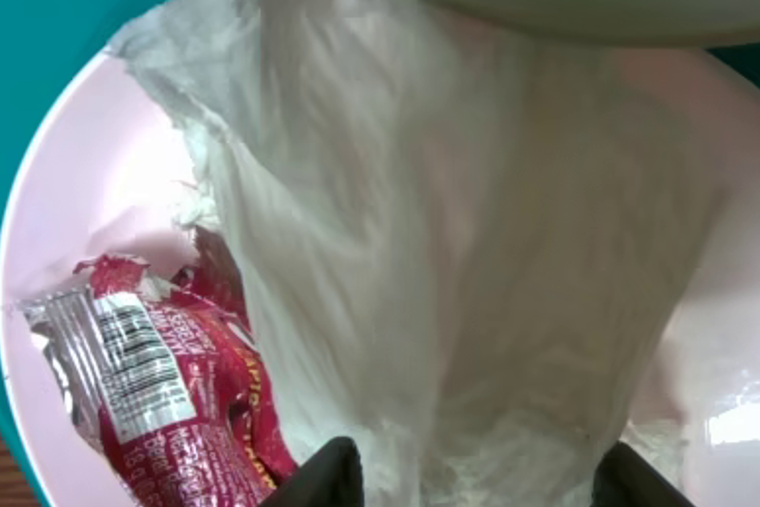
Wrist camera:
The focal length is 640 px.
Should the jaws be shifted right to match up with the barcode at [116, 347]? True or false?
False
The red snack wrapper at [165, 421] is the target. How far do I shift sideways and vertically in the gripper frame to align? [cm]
left by 6.9, down by 2.3
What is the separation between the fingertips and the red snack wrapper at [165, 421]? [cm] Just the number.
8.2
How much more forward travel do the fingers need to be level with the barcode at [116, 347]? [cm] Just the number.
4.3
